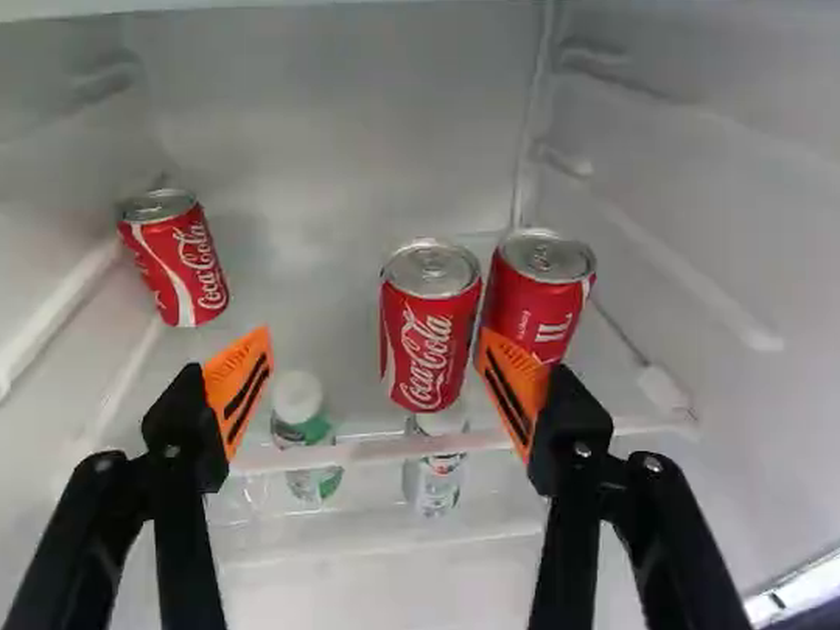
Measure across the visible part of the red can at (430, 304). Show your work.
True span ≈ 11.1 cm
Edge pixels: (428, 413), (432, 242)
Span in pixels = √((432 − 428)² + (413 − 242)²) = 171 px
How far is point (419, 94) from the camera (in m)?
0.365
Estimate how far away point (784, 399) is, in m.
0.184
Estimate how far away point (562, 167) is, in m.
0.359
